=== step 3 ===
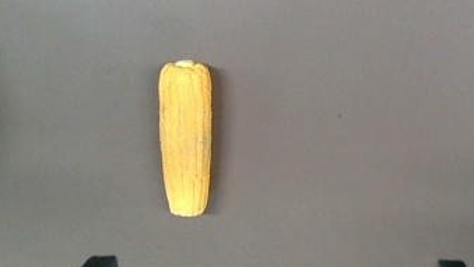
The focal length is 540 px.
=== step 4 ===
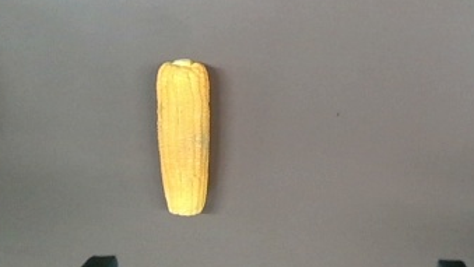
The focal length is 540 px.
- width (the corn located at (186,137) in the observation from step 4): 0.052 m
